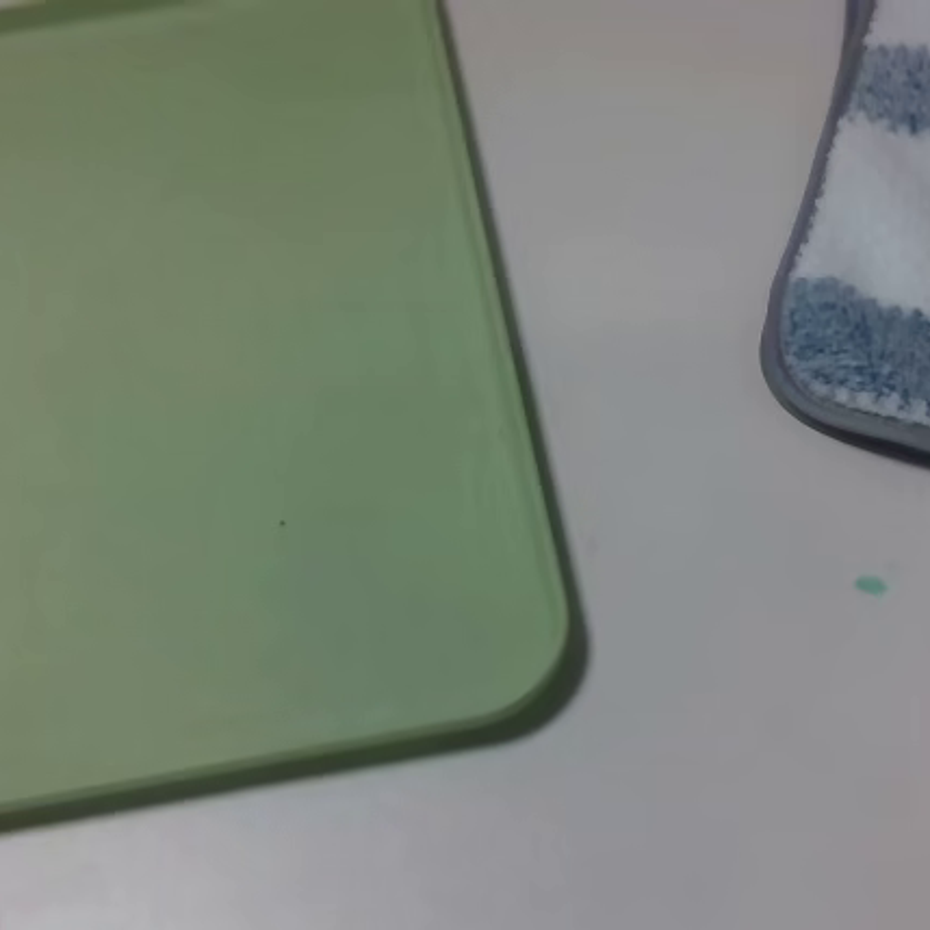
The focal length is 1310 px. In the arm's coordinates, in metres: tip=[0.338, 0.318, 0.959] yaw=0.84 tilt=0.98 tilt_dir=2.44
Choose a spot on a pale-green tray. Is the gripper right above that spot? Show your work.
Pale-green tray: pixel (161, 434)
Going straight down, the gripper lands: below the picture
Offset right in the picture ≈ -0.121 m
Offset up in the picture ≈ 0.234 m
Picture right, in the arm's axes = (cos(yaw), sin(yaw)) = (cos(0.84), sin(0.84)) = (0.667, 0.745)
Picture up, in the arm's axes = (-sin(yaw), cos(yaw)) = (-0.745, 0.667)
Move = offset right × picture right + offset up × picture up = -0.121 × (0.667, 0.745) + 0.234 × (-0.745, 0.667) = (-0.255, 0.066) m
Target = tip + move = (0.338, 0.318) + (-0.255, 0.066) = (0.083, 0.384) m
Distance to move = √((-0.255)² + 0.066²) = 0.263 m
Lined up (within 0.02 m)? 0.263 ≥ 0.02, so no
